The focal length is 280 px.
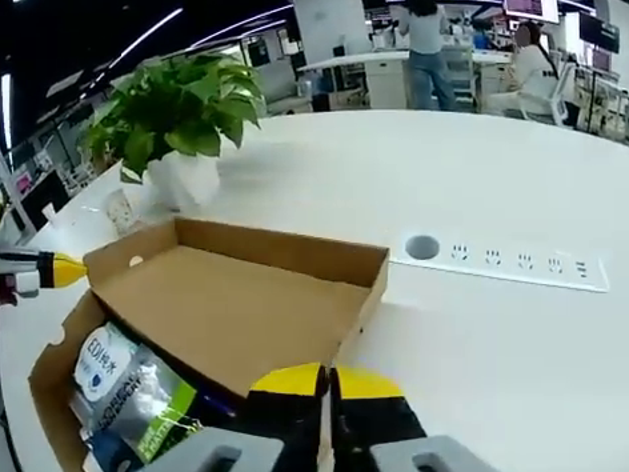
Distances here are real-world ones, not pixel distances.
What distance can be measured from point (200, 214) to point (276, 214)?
17.2 centimetres

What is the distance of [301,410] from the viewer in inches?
2.86

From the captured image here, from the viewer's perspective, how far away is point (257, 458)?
0.050 meters

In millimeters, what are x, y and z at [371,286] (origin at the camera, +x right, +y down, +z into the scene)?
(51, 45, 248)

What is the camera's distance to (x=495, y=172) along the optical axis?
40.9 cm

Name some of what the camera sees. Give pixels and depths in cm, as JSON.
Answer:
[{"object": "lid", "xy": [240, 302], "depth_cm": 24.5}, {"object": "built-in power strip", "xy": [513, 266], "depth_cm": 25.9}, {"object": "packs", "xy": [127, 387], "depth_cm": 17.0}]

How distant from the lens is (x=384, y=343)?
0.237 meters

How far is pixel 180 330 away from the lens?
210 millimetres

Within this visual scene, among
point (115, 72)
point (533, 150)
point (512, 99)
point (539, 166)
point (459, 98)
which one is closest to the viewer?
point (539, 166)

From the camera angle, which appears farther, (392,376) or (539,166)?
(539,166)

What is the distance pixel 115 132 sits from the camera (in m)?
0.390

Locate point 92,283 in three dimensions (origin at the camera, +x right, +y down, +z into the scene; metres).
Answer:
(-0.265, 0.057, 0.255)

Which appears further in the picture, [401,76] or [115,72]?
[115,72]

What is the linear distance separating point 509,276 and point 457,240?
0.081 metres

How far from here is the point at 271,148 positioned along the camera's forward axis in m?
0.696

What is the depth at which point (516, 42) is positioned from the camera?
1431mm

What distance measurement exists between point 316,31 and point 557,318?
5468mm

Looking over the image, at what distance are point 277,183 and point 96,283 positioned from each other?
0.366 meters
